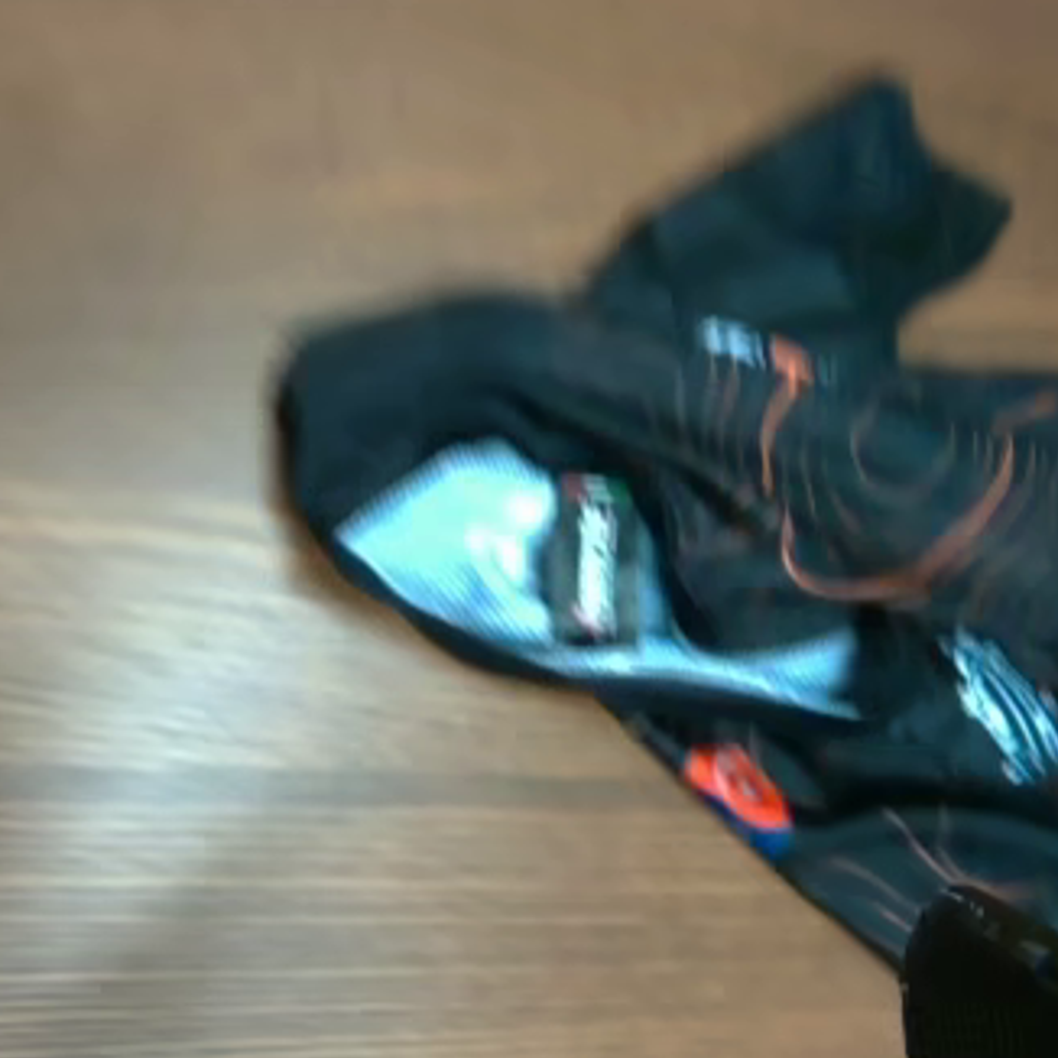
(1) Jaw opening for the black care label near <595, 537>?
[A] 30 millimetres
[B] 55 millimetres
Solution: [A]
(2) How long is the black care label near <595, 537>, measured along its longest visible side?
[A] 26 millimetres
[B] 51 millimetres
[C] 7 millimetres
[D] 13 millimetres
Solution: [B]
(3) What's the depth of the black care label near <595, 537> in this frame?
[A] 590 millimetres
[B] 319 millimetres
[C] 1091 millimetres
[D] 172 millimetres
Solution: [B]
